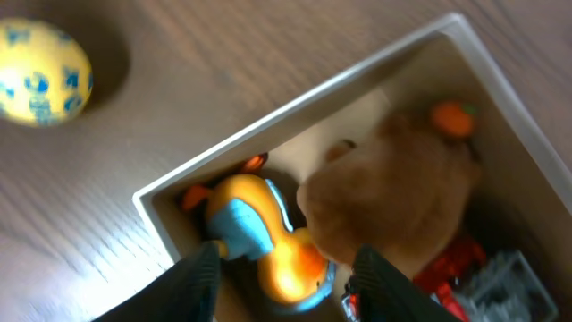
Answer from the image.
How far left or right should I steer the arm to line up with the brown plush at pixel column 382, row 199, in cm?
5.0 cm right, approximately.

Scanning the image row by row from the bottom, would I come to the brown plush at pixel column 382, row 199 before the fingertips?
No.

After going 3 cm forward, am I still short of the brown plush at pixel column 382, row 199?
Yes

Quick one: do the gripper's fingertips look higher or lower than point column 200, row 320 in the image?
The gripper's fingertips are higher in the image.

